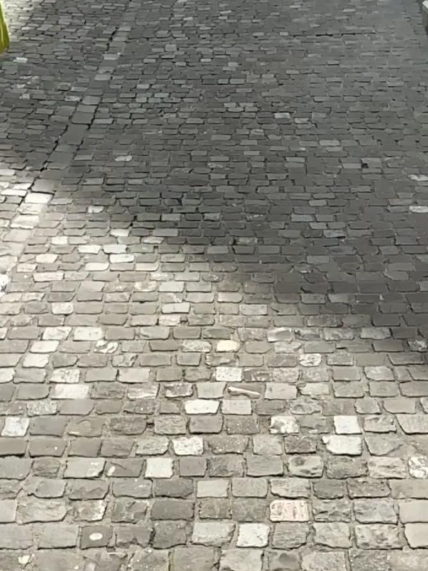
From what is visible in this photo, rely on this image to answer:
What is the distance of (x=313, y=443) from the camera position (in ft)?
9.21

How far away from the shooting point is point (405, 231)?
4370 mm

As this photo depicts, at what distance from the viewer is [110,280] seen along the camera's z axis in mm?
3919

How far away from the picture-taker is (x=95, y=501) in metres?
2.56

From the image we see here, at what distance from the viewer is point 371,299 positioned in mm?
3715

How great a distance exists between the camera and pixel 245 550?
7.77 feet

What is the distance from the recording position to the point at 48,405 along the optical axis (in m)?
3.04

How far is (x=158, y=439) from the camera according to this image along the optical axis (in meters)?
2.84

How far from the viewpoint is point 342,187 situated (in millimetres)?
4908
